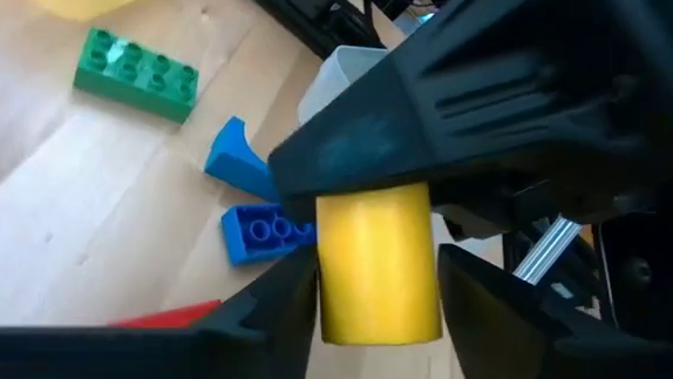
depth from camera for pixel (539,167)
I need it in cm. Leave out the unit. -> 8.3
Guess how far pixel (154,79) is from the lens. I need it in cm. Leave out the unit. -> 22.8
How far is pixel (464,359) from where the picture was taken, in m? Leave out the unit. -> 0.086
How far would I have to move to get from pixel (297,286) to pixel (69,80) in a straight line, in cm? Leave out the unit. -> 21.7
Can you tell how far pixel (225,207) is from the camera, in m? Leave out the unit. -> 0.246
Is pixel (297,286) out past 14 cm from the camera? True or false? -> False.
